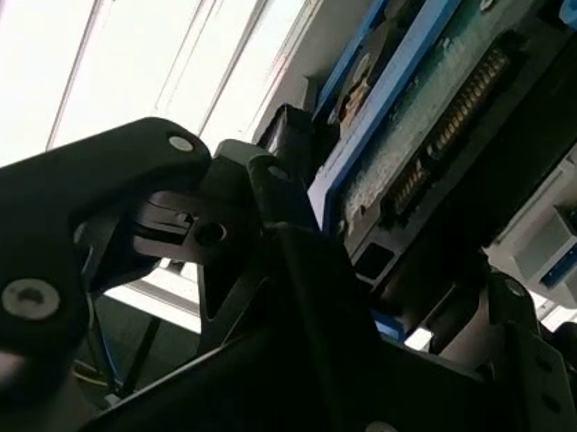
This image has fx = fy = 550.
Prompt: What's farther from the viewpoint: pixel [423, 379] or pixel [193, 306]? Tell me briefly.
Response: Farther: pixel [193, 306]

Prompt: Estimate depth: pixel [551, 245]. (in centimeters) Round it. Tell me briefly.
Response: Somewhere near 26 centimetres.

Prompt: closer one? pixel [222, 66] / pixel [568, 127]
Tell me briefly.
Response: Closer: pixel [568, 127]

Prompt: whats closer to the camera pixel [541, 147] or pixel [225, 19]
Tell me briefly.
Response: Pixel [541, 147], by the look of it.

